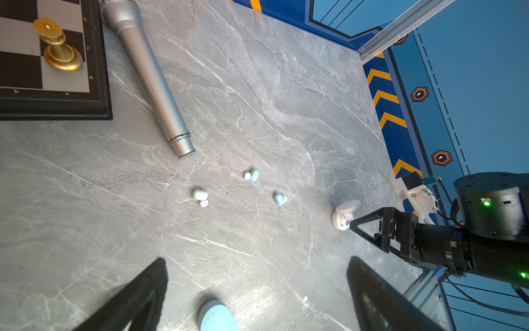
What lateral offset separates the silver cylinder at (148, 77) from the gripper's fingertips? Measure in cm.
14.3 to the left

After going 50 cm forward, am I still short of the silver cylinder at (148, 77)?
nope

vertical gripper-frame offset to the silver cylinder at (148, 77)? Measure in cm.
7.0 up

